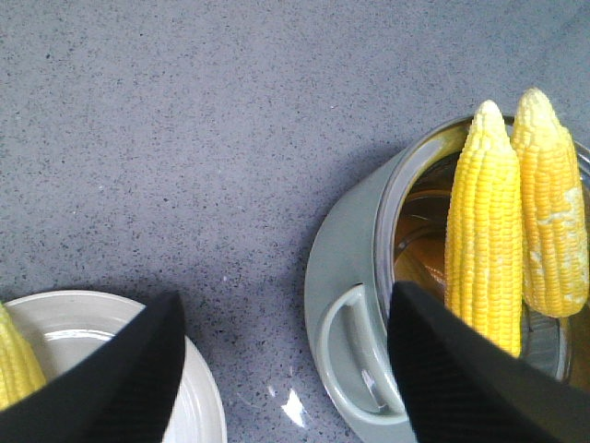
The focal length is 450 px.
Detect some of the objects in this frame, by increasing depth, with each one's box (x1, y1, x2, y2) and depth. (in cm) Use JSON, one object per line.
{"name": "gray metal pot", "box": [305, 117, 590, 443], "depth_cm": 26.5}
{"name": "yellow corn cob", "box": [445, 101, 523, 356], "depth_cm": 29.0}
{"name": "white plate", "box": [6, 291, 227, 443], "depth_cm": 30.0}
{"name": "yellow corn cob", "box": [512, 89, 588, 317], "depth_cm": 31.6}

